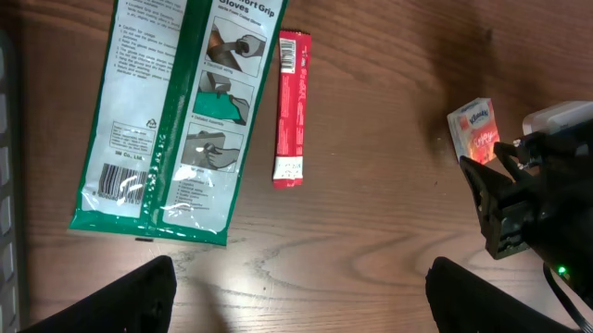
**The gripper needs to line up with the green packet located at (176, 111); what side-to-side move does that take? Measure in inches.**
Approximately 4.2 in left.

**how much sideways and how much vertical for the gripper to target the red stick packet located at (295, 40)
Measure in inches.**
Just 0.1 in left and 2.2 in up.

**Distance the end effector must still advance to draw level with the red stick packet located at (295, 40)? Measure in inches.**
About 9.7 in.

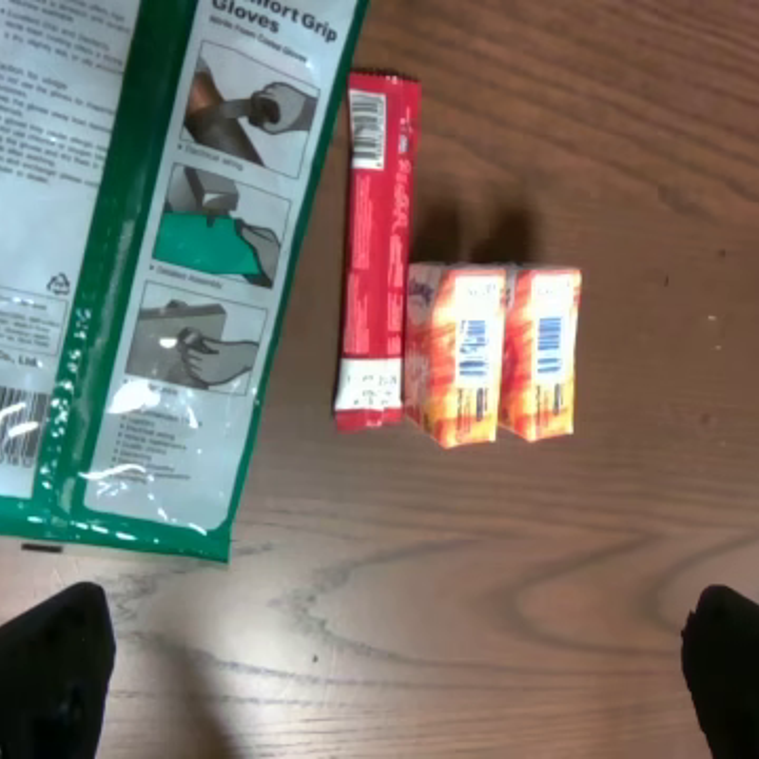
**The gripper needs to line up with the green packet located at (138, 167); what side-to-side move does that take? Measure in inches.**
Approximately 3.9 in left.

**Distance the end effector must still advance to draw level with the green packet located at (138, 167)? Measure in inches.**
About 7.9 in.

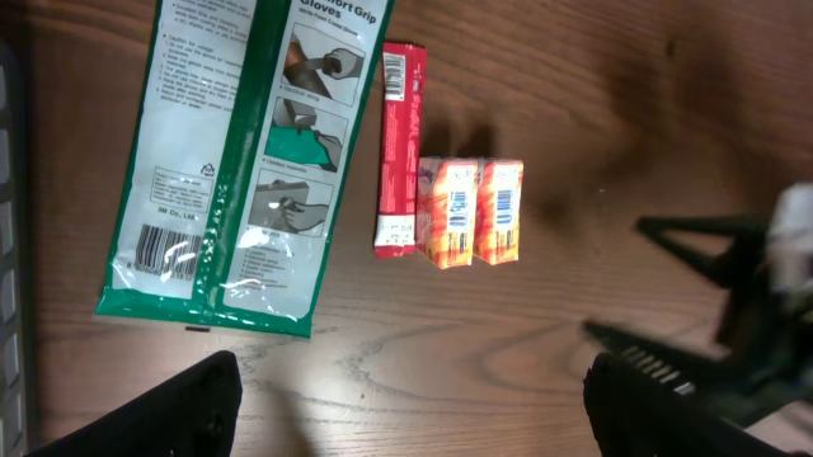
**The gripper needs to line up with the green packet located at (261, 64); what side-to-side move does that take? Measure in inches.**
Approximately 3.7 in left.

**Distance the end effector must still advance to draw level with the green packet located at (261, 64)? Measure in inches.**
About 8.2 in.

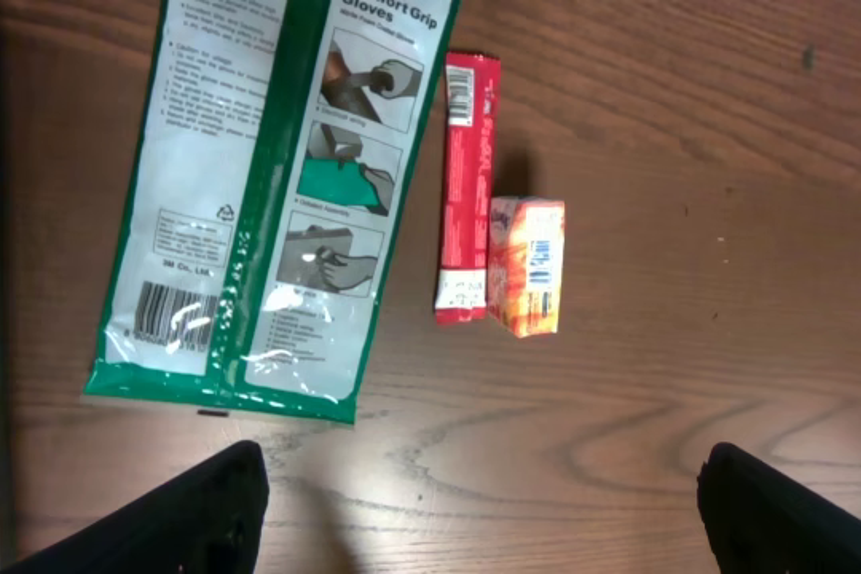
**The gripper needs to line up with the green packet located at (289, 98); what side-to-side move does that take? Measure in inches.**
Approximately 3.8 in left.

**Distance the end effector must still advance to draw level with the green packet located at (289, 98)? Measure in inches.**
About 8.0 in.

